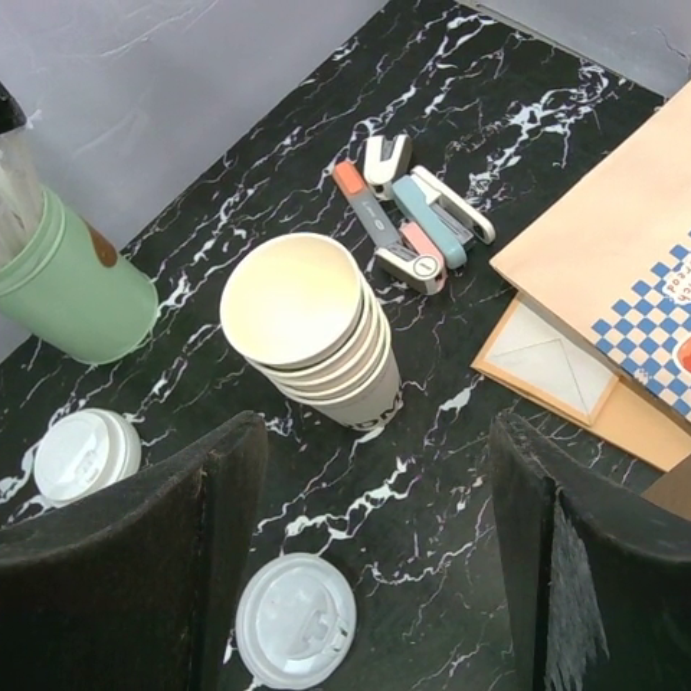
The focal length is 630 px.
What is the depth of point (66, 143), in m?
0.582
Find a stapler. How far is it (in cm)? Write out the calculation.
Location: (389, 151)
Edge pixels: (382, 199), (389, 140)
Size in the image = sqrt((389 - 382)**2 + (199 - 140)**2) = 59 px
Real size ~ 5.9 cm
Distance = focal length * real size / size in the image = 630 * 5.9 / 59 = 63.0 cm
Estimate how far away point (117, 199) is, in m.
0.651
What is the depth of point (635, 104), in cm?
59.6
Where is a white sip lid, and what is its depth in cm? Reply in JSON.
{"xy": [295, 618], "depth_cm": 46.2}
